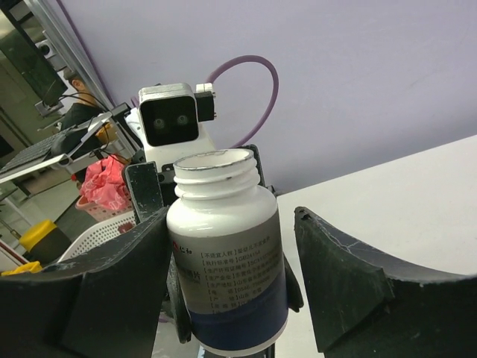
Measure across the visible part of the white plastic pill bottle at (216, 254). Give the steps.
Actual size ≈ 4.6 cm
Edges: (176, 262), (281, 244)
Apparent size = √((281 - 176)² + (262 - 244)²) = 107 px
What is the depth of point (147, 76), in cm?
71.2
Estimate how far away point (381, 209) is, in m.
0.59
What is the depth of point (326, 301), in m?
0.10
